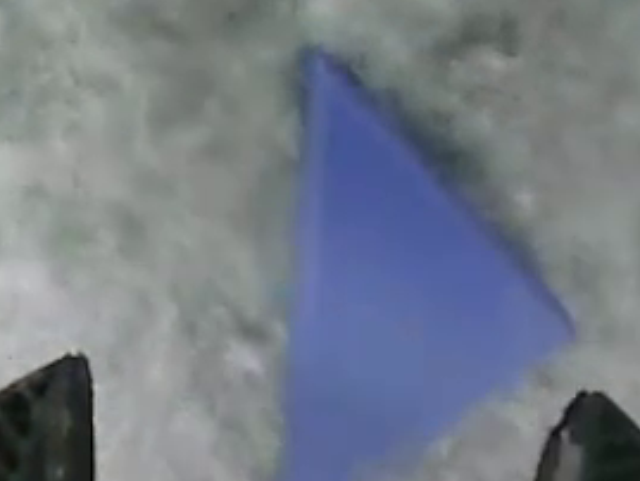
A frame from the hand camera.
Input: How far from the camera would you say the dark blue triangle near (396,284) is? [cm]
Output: 14.2
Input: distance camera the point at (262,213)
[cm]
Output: 13.7
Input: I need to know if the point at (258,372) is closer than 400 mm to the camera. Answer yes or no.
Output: yes
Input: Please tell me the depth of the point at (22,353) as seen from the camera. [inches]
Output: 5.7
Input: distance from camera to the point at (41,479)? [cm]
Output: 11.6
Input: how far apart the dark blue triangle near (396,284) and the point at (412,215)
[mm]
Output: 10
